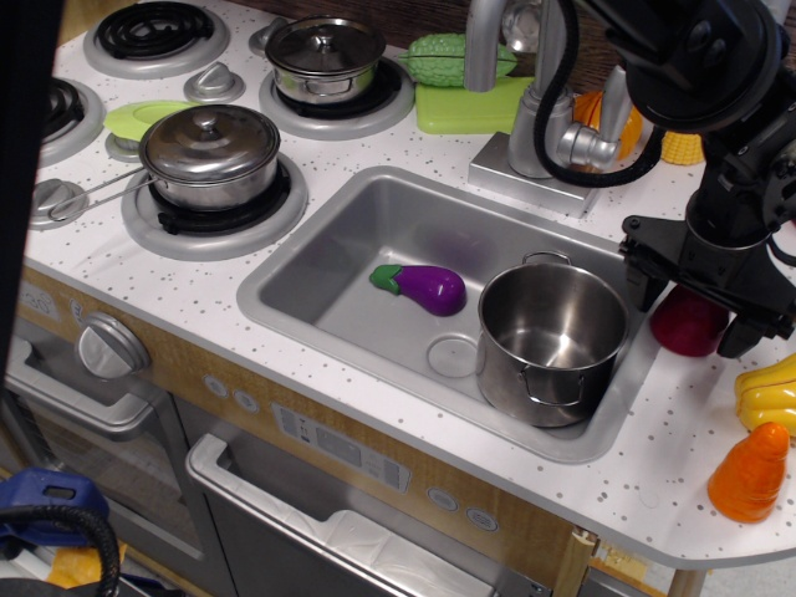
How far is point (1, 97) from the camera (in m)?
0.117
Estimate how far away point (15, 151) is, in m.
0.123
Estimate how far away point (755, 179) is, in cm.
33.3
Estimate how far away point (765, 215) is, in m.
0.332
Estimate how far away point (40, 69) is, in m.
0.118
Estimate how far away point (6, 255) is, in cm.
13.3
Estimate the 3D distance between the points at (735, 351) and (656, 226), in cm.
8.6
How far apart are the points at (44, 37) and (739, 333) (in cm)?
38.7
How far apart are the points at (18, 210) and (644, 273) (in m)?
0.362
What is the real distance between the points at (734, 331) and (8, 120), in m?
0.387
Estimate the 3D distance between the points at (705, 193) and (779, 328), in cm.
9.9
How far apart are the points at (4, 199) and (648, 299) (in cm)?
39.9
